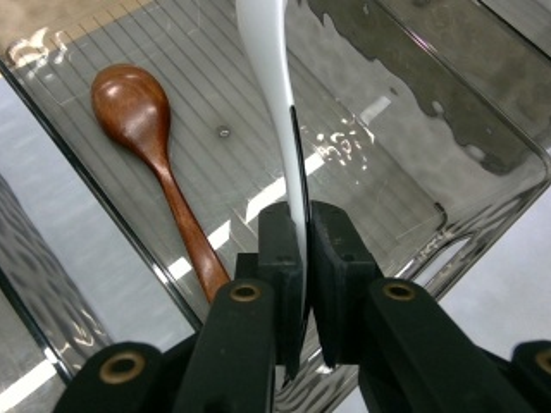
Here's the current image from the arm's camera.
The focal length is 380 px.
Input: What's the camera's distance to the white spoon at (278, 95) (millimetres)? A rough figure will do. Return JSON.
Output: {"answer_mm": 96}
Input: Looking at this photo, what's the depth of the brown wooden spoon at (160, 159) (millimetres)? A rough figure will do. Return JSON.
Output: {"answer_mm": 210}
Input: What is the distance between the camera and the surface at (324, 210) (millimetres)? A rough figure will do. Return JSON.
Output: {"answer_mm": 101}
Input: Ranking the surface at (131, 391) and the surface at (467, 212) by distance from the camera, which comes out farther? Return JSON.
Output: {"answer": "surface at (467, 212)"}
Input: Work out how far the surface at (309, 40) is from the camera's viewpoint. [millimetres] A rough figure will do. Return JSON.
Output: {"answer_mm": 236}
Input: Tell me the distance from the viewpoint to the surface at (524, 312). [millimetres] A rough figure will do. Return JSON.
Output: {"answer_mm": 217}
